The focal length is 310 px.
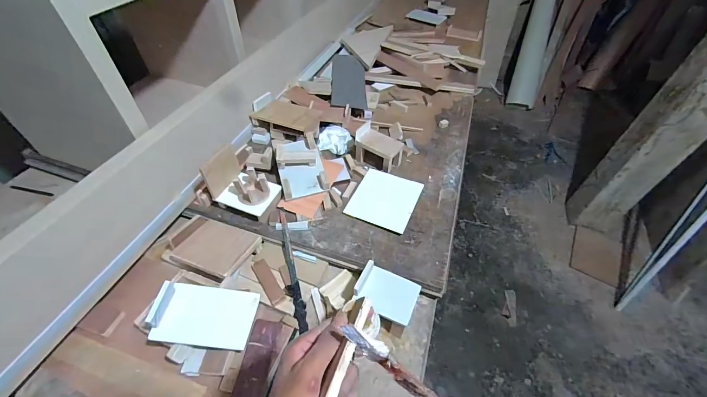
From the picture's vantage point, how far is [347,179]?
2.708 ft

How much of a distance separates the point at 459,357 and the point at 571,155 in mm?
1763

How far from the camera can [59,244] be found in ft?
1.726

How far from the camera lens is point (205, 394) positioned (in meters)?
0.536

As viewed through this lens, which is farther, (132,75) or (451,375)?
(451,375)

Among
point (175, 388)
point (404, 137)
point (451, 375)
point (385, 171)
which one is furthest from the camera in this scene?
point (451, 375)

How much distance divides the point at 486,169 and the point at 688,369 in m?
1.348

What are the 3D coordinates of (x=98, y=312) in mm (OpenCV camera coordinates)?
(-511, 230, 613)

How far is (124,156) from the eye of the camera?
23.92 inches

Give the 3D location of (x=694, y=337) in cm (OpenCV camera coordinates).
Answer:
(159.0, 64.9, 142.4)

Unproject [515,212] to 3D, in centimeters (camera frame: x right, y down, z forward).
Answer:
(101.2, 8.6, 191.4)

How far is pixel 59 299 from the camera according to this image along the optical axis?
549mm

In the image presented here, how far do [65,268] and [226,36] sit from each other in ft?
2.314

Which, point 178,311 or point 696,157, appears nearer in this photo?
point 178,311

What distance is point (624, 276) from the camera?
158.8cm

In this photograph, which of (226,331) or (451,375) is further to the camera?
(451,375)

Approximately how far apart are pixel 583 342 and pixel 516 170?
112.3cm

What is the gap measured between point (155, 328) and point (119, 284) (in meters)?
0.193

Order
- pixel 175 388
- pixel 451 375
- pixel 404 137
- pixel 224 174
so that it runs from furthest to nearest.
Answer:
pixel 451 375 > pixel 404 137 > pixel 224 174 > pixel 175 388

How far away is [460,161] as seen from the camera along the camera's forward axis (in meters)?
0.921

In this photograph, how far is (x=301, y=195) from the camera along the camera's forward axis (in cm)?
77.2

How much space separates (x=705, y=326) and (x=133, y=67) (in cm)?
263.4

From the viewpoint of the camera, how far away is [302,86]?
1078 mm
